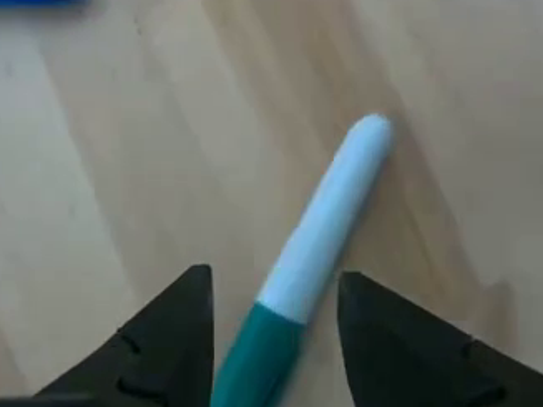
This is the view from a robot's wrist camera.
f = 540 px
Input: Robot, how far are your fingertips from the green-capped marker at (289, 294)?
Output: ~1.4cm
